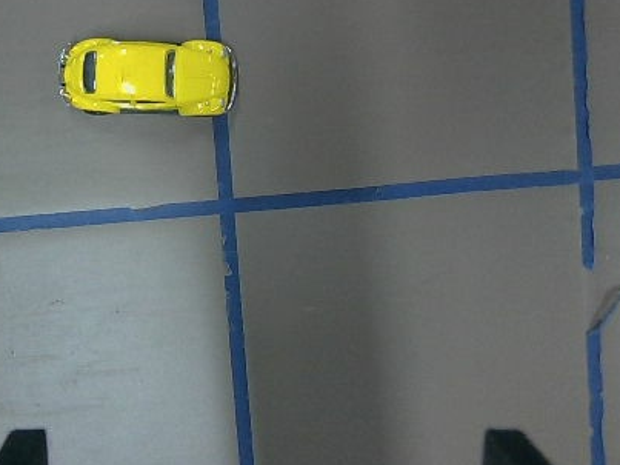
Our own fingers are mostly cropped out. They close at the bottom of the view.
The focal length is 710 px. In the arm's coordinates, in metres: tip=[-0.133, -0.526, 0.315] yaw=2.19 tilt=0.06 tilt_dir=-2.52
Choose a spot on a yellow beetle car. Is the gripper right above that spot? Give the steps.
Yellow beetle car: at (110, 76)
Spot straight below the gripper: (223, 252)
Gap right in the image ≈ -0.072 m
Gap up in the image ≈ 0.115 m
Image right, in the arm's axes = (cos(yaw), sin(yaw)) = (cos(2.19), sin(2.19)) = (-0.580, 0.814)
Image up, in the arm's axes = (-sin(yaw), cos(yaw)) = (-0.814, -0.580)
Move = gap right · image right + gap up · image up = -0.072 · (-0.580, 0.814) + 0.115 · (-0.814, -0.580) = (-0.052, -0.125) m
Goal = tip + move = (-0.133, -0.526) + (-0.052, -0.125) = (-0.185, -0.651) m
Distance to move = √((-0.052)² + (-0.125)²) = 0.135 m
Lined up (within 0.02 m)? 0.135 ≥ 0.02, so no
